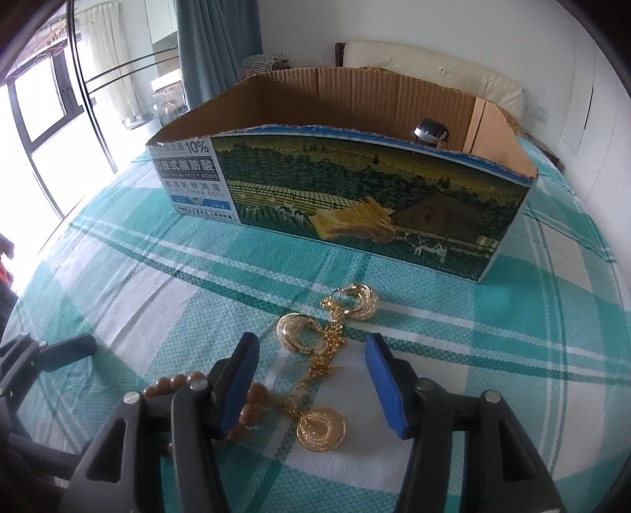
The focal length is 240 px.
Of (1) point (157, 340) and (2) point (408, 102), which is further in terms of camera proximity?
(2) point (408, 102)

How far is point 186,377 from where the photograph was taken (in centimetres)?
11.5

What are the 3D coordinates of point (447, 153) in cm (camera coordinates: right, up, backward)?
(6.1, 5.3, -8.6)

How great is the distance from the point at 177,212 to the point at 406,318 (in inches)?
8.75

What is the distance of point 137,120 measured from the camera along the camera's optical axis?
1794 millimetres

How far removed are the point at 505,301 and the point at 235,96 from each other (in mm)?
348

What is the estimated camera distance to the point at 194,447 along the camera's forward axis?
46 mm

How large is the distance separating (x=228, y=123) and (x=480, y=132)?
287 mm

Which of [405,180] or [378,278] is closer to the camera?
[405,180]

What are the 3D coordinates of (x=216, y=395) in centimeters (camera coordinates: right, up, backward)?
(-3.2, -4.1, -7.0)

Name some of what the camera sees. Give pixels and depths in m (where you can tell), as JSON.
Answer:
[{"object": "chain", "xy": [327, 355]}, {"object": "open cardboard box", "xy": [355, 190], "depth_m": 0.124}]

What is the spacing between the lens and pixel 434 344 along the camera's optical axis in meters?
0.120

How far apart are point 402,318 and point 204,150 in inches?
6.48

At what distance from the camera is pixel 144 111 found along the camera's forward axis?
5.924ft

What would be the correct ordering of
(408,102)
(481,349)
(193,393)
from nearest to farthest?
(193,393)
(481,349)
(408,102)

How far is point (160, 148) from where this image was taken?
5.76 inches

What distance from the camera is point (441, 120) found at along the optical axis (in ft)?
0.695

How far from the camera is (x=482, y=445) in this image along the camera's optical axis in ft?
0.143
